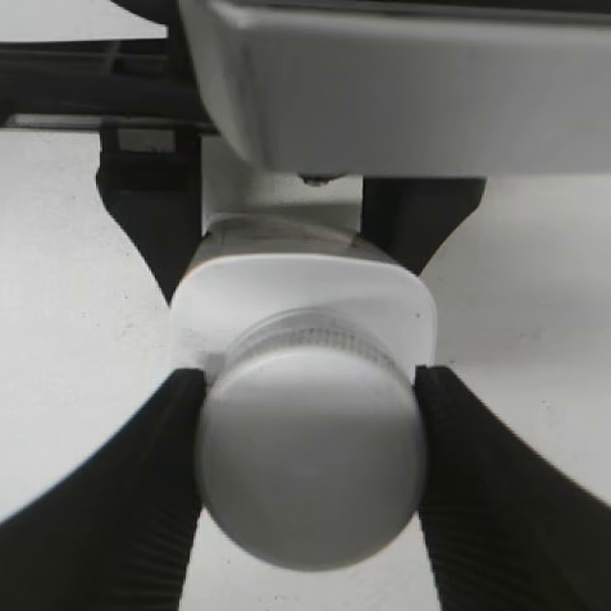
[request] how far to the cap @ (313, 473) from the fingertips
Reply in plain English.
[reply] The distance separating the cap @ (313, 473) from the fingertips is 2.4 centimeters.
